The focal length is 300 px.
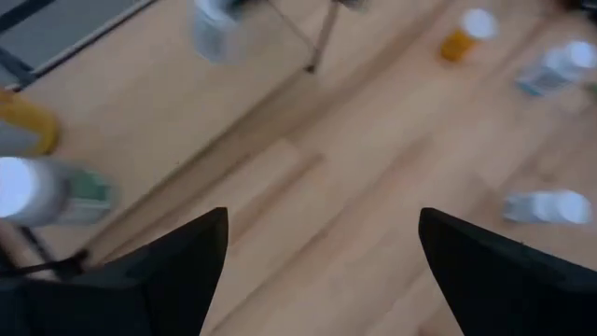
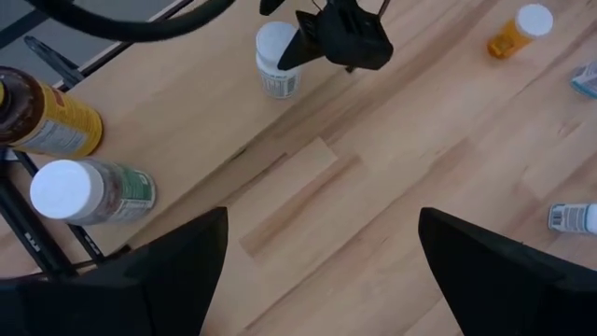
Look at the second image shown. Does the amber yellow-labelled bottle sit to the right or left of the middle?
right
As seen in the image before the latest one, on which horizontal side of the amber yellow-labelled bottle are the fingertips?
right
